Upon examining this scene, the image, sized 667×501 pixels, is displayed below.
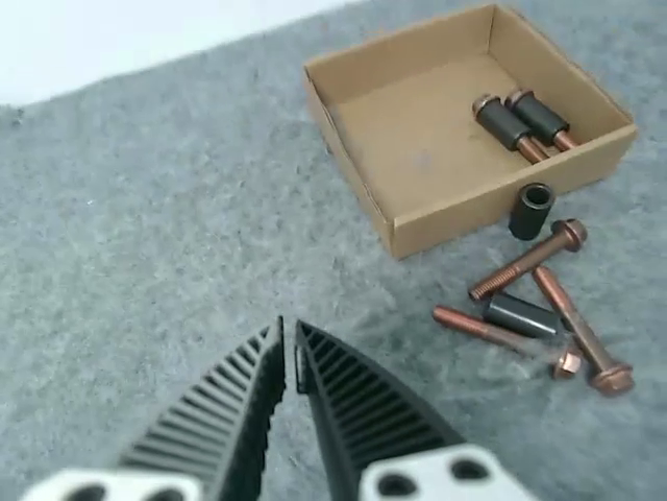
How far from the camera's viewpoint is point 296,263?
0.275m

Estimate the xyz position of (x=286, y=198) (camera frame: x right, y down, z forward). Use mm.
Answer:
(-30, -36, 299)

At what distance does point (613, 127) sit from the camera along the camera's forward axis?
10.61 inches

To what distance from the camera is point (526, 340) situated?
0.233 m

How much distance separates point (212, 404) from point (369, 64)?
0.296 metres

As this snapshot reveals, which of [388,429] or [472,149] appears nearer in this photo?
[388,429]

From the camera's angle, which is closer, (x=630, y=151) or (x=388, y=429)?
(x=388, y=429)

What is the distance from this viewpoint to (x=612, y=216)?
0.271 meters

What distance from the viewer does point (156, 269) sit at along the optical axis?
289 millimetres

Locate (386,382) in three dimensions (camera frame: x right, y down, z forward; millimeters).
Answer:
(11, 26, 98)

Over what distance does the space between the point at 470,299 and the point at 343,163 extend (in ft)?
0.367

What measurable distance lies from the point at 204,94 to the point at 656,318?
1.055ft

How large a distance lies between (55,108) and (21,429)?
24.6 centimetres

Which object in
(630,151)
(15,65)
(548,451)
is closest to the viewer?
(548,451)

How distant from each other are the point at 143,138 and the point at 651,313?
0.336 meters

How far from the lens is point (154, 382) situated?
255mm

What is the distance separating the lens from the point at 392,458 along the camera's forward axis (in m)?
0.079

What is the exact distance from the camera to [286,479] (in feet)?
0.728

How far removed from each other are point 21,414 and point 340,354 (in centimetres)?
23.7

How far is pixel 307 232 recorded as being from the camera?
28.5 cm

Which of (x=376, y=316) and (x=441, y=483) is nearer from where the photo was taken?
(x=441, y=483)

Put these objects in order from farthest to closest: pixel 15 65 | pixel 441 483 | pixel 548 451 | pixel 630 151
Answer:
1. pixel 15 65
2. pixel 630 151
3. pixel 548 451
4. pixel 441 483

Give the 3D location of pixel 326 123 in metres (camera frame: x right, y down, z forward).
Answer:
(-0.004, -0.085, 0.303)
